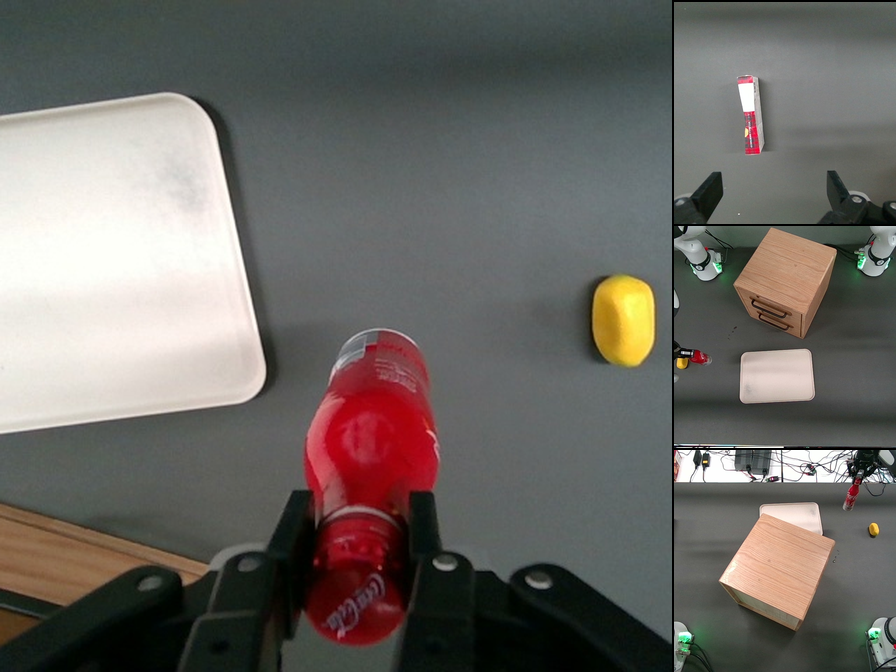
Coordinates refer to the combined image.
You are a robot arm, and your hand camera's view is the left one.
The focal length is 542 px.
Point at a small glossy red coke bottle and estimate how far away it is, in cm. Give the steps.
Location: (368, 469)
Edge pixels: (308, 487), (433, 487)
Apparent size = 433 − 308 = 125 px
Physical size ≈ 4.1 cm
Depth = focal length × physical size ÷ apparent size = 542 × 4.1 ÷ 125 = 17.8 cm
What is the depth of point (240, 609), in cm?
9.3
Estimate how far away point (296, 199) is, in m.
0.451
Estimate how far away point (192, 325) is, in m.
0.482
